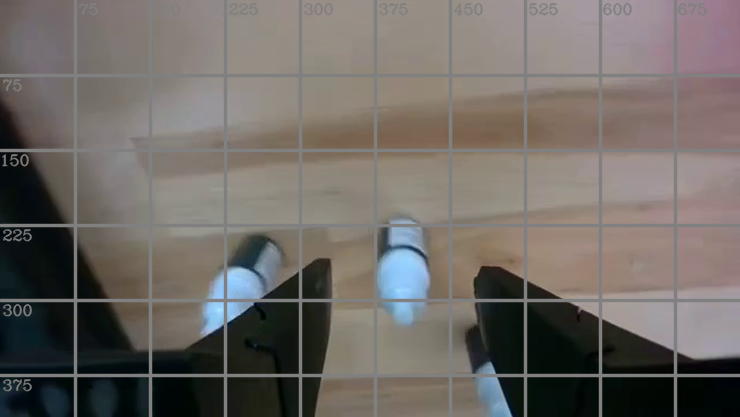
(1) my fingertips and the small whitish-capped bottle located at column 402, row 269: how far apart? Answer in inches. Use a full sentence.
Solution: The straight-line distance between the gripper tips and the small whitish-capped bottle located at column 402, row 269 is 0.6 inches.
